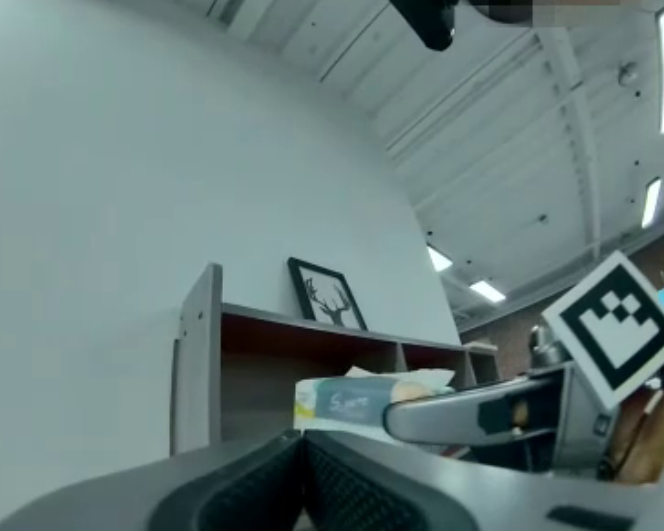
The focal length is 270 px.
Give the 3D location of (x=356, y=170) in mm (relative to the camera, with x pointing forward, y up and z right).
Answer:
(1089, 381, 102)

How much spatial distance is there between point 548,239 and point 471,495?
4.417 meters

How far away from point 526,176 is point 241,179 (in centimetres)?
278.4

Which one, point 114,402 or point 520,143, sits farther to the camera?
point 520,143

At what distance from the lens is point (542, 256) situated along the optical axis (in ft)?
12.182

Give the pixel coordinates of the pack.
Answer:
(342,404)

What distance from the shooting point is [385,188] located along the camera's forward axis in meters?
1.215

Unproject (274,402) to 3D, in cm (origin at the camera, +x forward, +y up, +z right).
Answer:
(38.7, -21.2, -8.6)

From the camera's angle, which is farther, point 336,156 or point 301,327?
point 336,156

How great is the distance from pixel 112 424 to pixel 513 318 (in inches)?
248.80

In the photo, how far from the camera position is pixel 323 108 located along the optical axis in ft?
4.124

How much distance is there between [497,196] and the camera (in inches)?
100.71

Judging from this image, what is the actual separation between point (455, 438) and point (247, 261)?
0.426 metres

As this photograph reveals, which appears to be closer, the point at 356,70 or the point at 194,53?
the point at 194,53

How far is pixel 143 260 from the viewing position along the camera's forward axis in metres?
0.353

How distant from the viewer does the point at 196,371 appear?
24.3 centimetres

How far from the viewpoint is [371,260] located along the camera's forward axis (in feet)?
2.645

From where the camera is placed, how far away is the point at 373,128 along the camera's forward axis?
5.543ft
